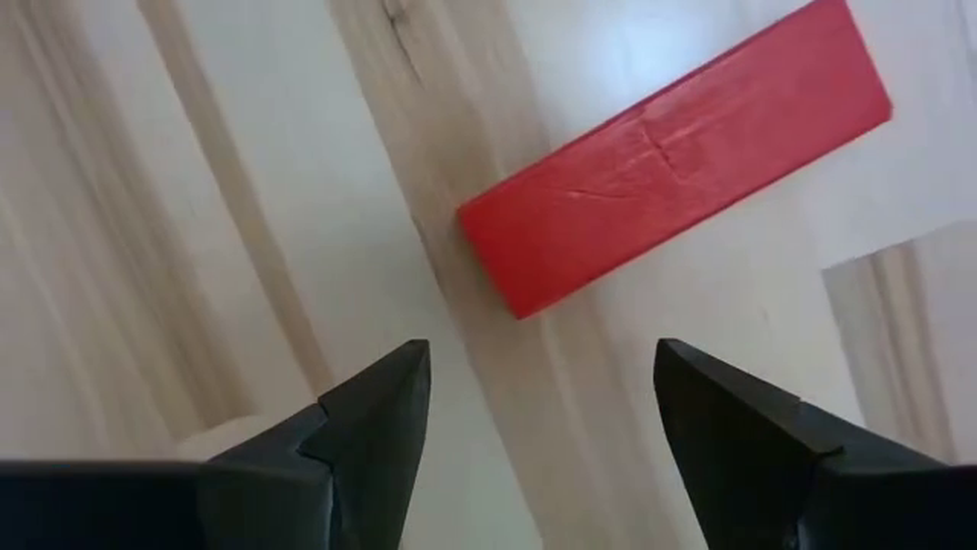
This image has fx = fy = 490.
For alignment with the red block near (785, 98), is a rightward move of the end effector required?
Yes
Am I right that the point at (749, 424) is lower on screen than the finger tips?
Yes.
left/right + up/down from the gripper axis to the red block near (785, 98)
Right by 48 mm, then up by 55 mm.
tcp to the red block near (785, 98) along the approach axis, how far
Approximately 11 mm.
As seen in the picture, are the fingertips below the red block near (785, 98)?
Yes.
